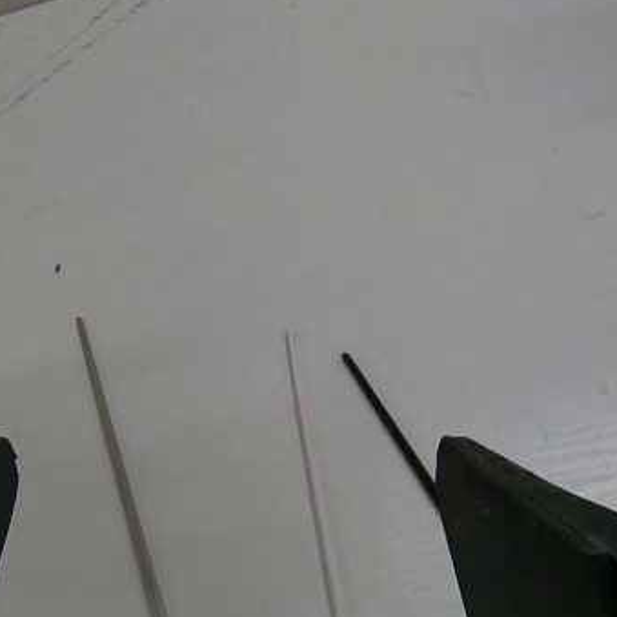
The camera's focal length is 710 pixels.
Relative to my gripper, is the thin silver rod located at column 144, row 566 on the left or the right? Going by the photo, left.
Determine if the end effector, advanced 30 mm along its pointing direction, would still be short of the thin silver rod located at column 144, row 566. Yep
